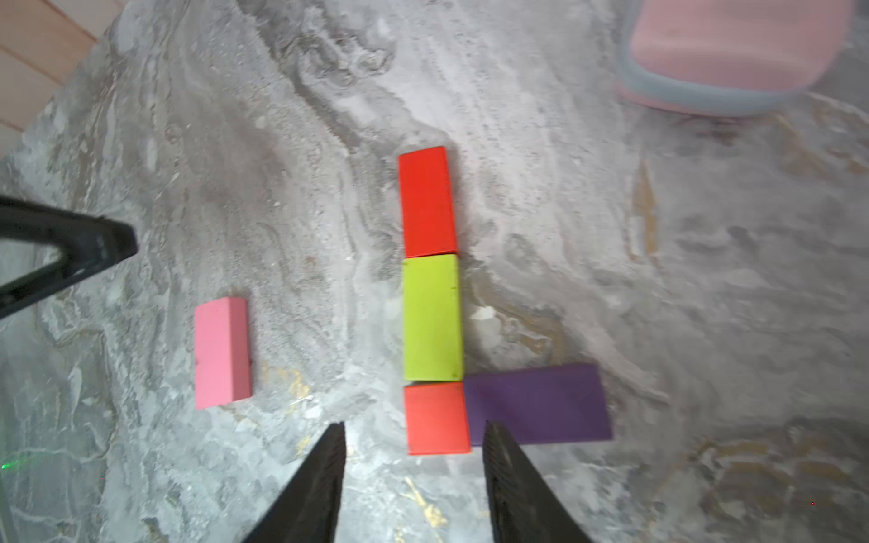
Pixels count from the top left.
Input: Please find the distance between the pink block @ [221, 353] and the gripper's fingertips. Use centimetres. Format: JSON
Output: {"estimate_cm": 15.1}
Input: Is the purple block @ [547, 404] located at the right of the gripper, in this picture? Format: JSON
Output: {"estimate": true}
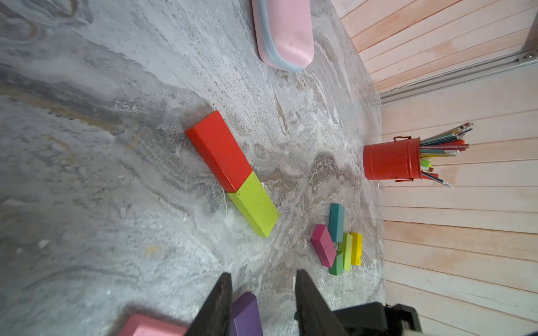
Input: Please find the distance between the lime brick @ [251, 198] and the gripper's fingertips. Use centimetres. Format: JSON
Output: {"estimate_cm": 8.6}
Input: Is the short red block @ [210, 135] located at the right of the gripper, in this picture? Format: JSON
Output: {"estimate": false}
